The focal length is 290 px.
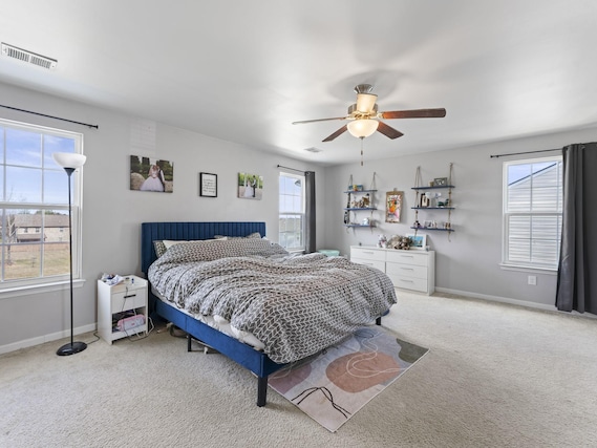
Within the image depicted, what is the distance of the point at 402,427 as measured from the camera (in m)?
1.79

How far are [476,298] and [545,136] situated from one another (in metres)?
2.44

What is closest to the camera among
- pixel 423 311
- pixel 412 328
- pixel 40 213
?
pixel 40 213

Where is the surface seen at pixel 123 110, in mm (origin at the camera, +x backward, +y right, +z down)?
(-3120, -1917, -1235)

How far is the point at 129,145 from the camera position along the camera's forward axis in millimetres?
3294

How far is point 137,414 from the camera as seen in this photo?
180 centimetres

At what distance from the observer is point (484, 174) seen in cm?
461

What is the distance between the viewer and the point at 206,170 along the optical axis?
410 cm

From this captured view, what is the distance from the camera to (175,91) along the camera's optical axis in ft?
8.74

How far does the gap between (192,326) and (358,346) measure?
5.09ft

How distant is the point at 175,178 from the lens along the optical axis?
3.75 meters

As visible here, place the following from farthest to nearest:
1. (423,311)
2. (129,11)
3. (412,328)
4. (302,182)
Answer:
(302,182) > (423,311) > (412,328) > (129,11)

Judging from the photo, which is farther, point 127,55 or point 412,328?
point 412,328

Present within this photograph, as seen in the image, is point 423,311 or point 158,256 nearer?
point 158,256

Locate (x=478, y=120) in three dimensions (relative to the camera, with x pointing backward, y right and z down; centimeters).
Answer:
(-348, 206, -119)

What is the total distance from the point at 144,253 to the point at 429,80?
337 cm

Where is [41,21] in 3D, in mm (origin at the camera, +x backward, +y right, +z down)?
(-1673, -1526, -1200)

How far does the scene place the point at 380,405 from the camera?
1987 mm

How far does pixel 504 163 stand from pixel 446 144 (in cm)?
84

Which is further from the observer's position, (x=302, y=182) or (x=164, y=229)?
(x=302, y=182)

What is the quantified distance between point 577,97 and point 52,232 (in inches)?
205

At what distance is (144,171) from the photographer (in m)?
3.41

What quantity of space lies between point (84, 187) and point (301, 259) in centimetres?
241
